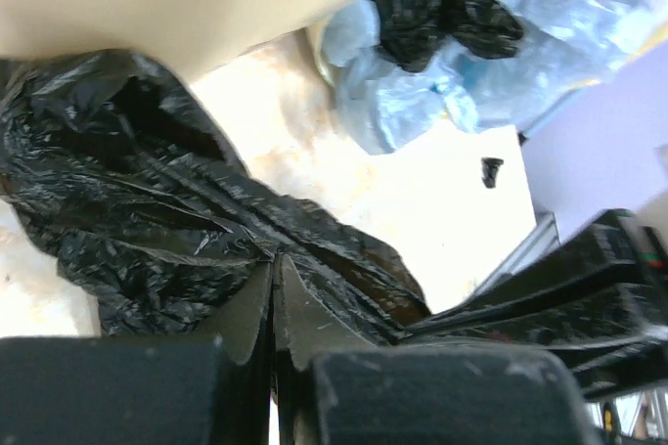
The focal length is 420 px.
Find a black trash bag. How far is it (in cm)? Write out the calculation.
Location: (116, 171)
Opposite edges: (96, 296), (223, 135)
Apparent size = sqrt((223 - 96)^2 + (296 - 135)^2) = 205 px
Actual size ≈ 10.4 cm
Distance = focal length * actual size / apparent size = 420 * 10.4 / 205 = 21.3 cm
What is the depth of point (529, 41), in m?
0.351
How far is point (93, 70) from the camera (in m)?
0.177
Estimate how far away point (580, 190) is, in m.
0.692
